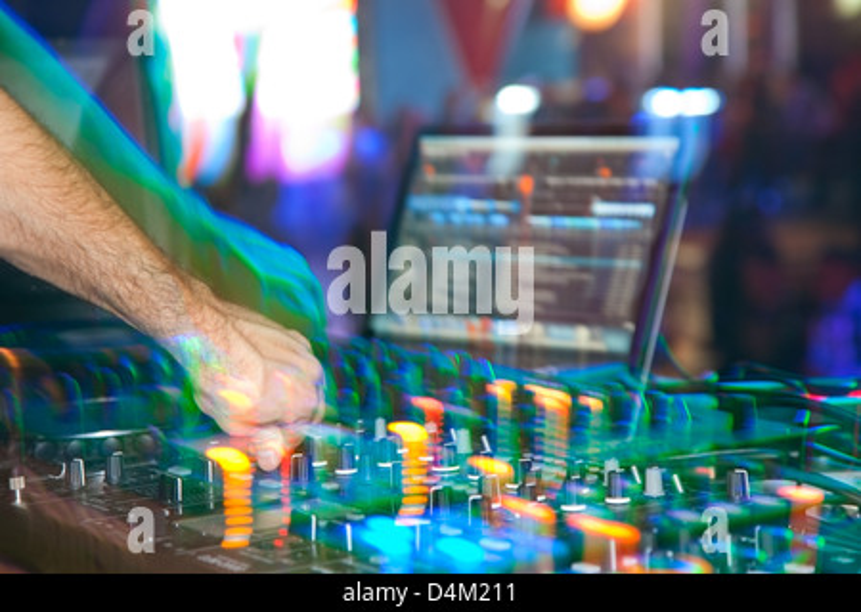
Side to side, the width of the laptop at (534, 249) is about 1.0 ft.
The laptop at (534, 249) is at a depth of 7.1 ft.
